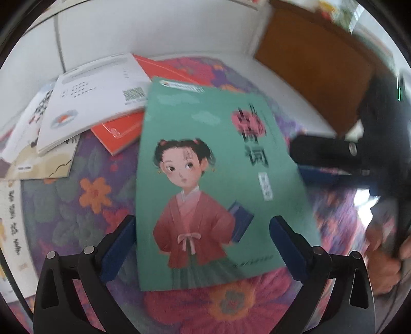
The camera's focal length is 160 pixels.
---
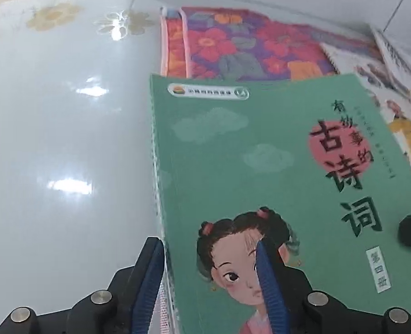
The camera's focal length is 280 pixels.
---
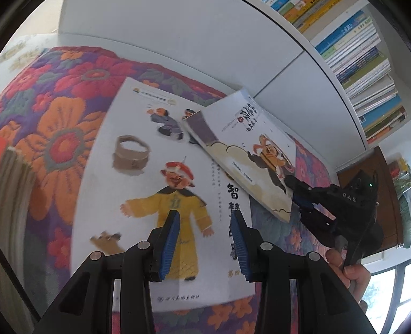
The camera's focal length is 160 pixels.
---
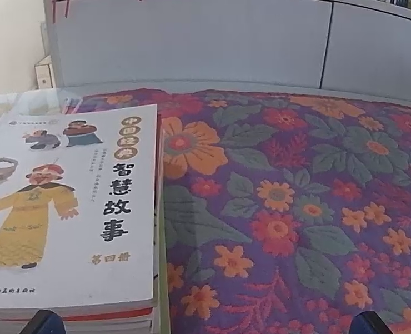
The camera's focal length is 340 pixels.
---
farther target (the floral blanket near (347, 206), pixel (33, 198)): the floral blanket near (347, 206)
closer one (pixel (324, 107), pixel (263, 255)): pixel (263, 255)
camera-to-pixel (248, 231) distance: 27.5 cm
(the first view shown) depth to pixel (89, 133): 13.5 cm
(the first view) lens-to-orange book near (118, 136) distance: 13.5 cm
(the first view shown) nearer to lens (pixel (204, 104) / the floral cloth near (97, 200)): the floral cloth near (97, 200)
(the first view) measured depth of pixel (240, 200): 12.9 cm
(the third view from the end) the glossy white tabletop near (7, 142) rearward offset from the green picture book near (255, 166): 4.3 cm
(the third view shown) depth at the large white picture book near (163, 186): 13.5 cm
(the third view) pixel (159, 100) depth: 17.2 cm
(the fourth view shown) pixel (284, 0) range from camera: 52.9 cm
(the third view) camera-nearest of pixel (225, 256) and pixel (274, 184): pixel (225, 256)
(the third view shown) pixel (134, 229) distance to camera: 10.7 cm
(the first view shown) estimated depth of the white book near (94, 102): 14.3 cm
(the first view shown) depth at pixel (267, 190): 13.9 cm
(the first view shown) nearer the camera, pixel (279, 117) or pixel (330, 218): pixel (330, 218)
